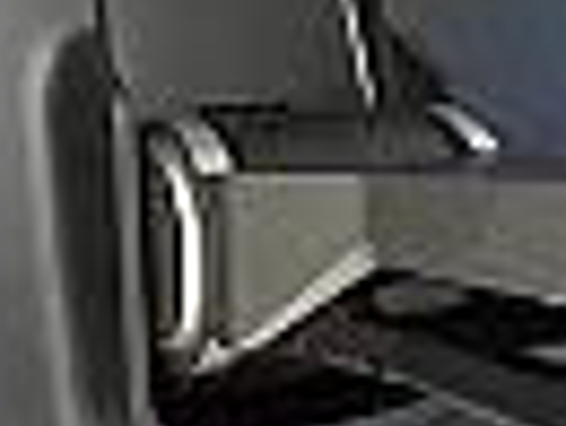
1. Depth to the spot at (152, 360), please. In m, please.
around 0.393 meters
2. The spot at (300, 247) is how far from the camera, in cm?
around 29.9 centimeters
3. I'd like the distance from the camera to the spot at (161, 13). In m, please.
around 0.466 meters
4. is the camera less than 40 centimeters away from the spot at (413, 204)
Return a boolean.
true
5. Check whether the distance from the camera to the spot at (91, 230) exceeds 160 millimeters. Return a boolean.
true
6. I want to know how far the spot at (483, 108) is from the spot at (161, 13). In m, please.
around 0.224 meters
